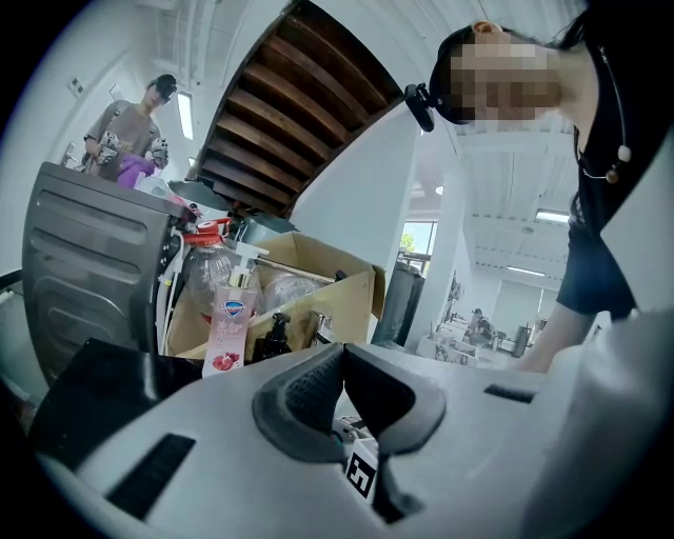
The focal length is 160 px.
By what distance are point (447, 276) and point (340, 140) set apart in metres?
1.72

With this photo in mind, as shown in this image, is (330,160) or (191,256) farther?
(330,160)

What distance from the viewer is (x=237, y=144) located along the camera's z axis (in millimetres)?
1264

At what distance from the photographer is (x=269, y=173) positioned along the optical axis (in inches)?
62.31

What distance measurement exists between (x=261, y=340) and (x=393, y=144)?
5.285ft

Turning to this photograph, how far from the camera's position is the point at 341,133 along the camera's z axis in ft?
4.28

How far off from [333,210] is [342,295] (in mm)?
1257

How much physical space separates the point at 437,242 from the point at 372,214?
0.89 meters

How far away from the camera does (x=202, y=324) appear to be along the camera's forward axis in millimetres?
436

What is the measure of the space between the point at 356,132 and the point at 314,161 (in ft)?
1.86

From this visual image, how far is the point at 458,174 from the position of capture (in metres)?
1.43

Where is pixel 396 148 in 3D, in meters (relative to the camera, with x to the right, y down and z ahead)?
(0.484, -0.985, 1.103)

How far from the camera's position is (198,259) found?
1.217ft

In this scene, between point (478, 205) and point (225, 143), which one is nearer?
point (225, 143)

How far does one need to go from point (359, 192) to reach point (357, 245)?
51.2cm

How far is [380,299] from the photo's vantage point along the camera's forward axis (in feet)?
1.63

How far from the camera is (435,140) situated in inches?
47.16

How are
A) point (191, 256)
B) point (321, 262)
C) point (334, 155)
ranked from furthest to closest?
point (334, 155) → point (321, 262) → point (191, 256)

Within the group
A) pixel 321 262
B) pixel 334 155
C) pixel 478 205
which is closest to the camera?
pixel 321 262

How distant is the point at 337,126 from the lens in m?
1.25

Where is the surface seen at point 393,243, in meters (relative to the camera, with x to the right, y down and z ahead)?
(0.348, -0.147, 0.972)

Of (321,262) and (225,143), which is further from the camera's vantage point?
(225,143)

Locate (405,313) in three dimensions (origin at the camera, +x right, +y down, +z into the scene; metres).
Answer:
(0.658, 0.454, 1.446)
